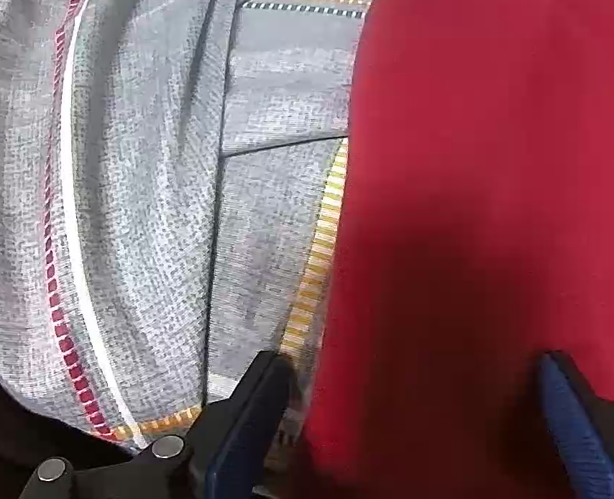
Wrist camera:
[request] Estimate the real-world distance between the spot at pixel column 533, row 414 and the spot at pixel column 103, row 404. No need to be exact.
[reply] They're about 129mm apart.
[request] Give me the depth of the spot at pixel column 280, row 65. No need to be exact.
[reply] Approximately 161mm.
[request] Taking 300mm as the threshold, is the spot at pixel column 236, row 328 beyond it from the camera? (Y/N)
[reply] N
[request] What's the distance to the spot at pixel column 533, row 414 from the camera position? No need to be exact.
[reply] I'd estimate 107mm.
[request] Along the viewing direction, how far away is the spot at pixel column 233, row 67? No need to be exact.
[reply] Approximately 161mm.
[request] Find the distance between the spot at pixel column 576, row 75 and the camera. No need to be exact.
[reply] Approximately 149mm.
